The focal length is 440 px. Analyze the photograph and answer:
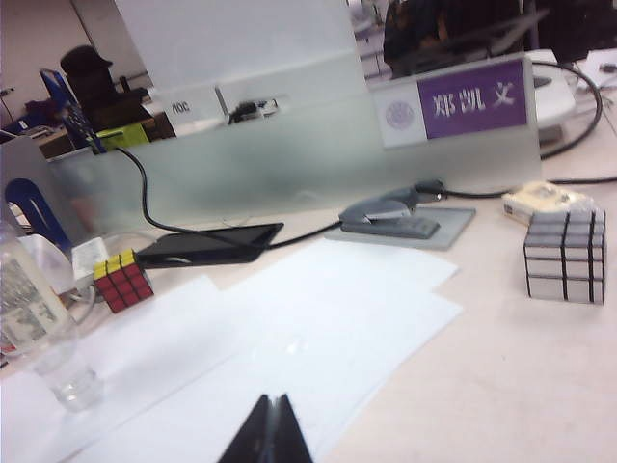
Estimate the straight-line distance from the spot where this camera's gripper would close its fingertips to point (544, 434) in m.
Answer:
0.263

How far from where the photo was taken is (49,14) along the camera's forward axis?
4370mm

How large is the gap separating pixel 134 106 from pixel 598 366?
42.29 inches

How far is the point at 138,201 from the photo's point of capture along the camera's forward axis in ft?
2.798

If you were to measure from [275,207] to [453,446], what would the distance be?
20.30 inches

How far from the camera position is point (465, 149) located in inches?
22.68

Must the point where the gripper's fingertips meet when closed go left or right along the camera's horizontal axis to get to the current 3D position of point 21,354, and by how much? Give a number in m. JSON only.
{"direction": "left", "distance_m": 0.257}

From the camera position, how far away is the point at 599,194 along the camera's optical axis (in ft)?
1.660

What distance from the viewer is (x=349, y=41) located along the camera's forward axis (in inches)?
27.08

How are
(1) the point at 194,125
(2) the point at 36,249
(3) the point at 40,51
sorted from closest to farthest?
(2) the point at 36,249 < (1) the point at 194,125 < (3) the point at 40,51

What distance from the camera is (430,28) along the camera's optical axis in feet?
8.843

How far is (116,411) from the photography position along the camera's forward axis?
1.410 feet

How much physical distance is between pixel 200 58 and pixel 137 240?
37.5 centimetres

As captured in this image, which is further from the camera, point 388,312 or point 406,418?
point 388,312

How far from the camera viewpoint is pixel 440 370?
0.354 m

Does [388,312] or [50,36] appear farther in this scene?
[50,36]

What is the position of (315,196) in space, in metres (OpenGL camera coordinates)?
(0.002, 0.055, -0.707)

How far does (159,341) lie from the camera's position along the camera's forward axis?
0.514m

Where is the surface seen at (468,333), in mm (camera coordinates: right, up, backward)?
(133, -89, -380)

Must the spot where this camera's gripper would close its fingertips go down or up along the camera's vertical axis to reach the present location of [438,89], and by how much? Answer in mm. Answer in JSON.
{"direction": "up", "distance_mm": 211}

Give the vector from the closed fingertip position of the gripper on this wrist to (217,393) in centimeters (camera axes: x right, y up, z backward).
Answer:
(-8.1, -11.4, -31.3)

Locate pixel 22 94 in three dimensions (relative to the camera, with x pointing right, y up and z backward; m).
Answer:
(-2.773, 1.293, -4.179)

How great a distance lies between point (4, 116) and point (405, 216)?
467.7 cm

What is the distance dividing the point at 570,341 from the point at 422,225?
0.231m

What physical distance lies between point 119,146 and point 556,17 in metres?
2.814

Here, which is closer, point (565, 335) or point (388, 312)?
point (565, 335)

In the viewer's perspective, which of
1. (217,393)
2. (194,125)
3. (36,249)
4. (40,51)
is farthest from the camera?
(40,51)
